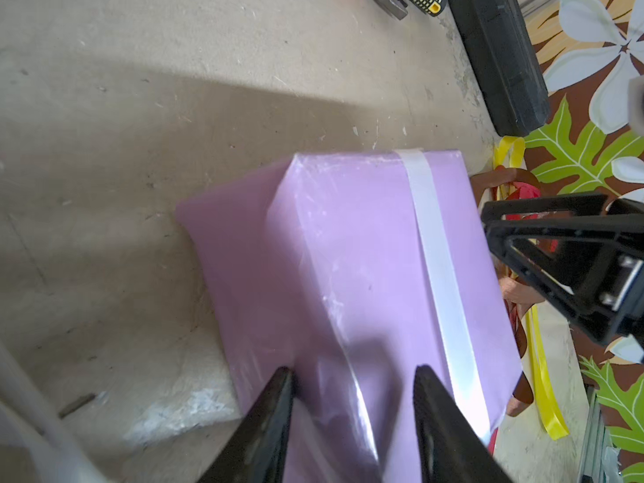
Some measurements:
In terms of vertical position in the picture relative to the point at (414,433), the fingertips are further up.
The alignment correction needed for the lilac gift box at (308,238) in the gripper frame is 1cm to the left and 4cm up.
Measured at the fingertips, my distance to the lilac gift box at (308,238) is 5cm.
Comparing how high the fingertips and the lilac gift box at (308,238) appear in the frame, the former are lower.
